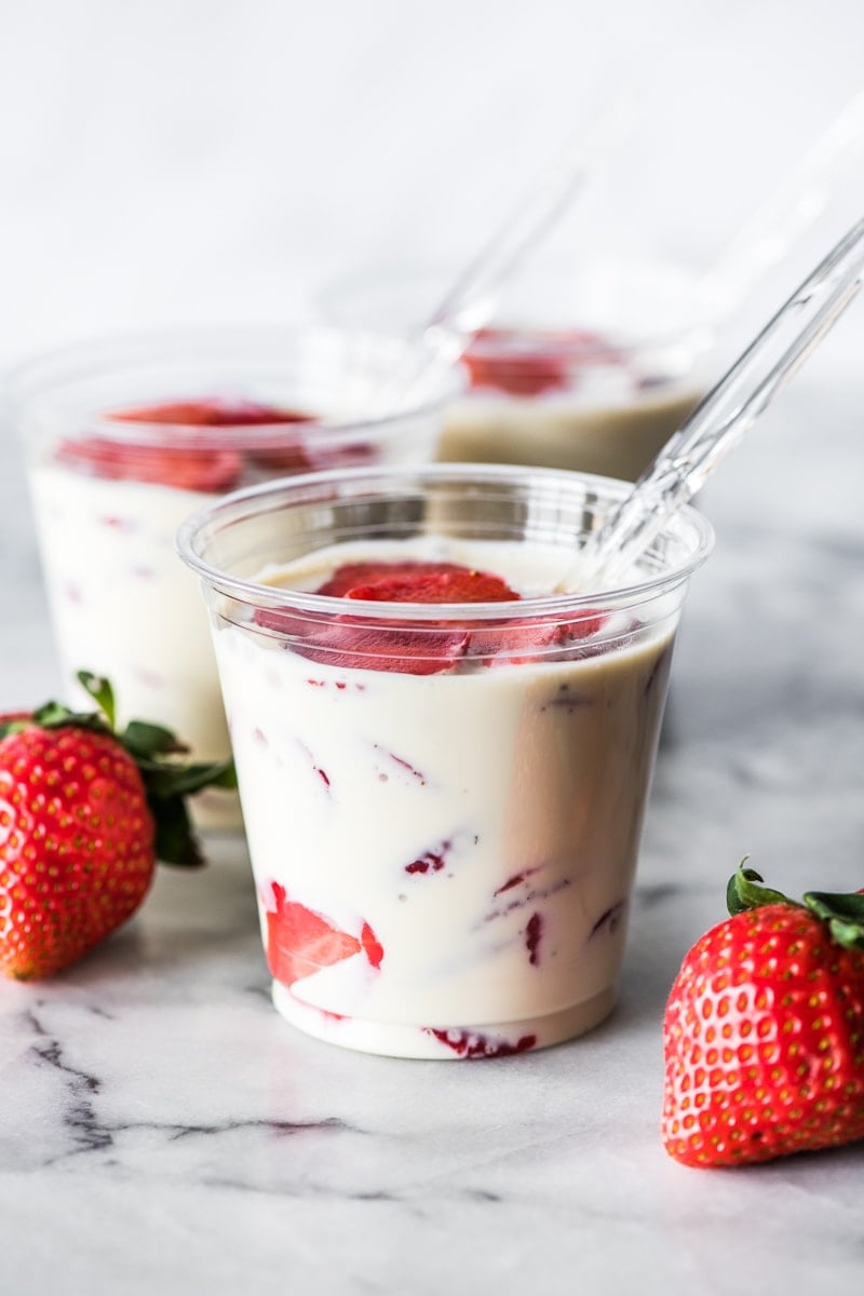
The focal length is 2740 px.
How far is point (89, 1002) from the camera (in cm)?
48.0
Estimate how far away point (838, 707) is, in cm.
61.9
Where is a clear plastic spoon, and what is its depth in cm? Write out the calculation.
Position in the image: (508, 251)
Endpoints: (383, 408), (632, 95)
Size in the image = √((632 - 383)² + (408 - 95)²) = 400 px
Physical size ≈ 8.9 cm
Depth = focal length × physical size / size in the image = 2740 × 8.9 / 400 = 61.0 cm
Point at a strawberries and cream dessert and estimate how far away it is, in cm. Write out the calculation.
Position in the image: (434, 766)
Endpoints: (356, 475), (501, 1051)
Size in the image = √((501 - 356)² + (1051 - 475)²) = 594 px
Physical size ≈ 9.7 cm
Depth = focal length × physical size / size in the image = 2740 × 9.7 / 594 = 44.7 cm
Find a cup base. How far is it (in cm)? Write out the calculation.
Position in the image: (444, 1036)
Endpoints: (277, 1010), (608, 1015)
Size in the image = √((608 - 277)² + (1015 - 1010)²) = 331 px
Physical size ≈ 5.6 cm
Depth = focal length × physical size / size in the image = 2740 × 5.6 / 331 = 46.4 cm
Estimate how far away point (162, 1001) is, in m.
0.48
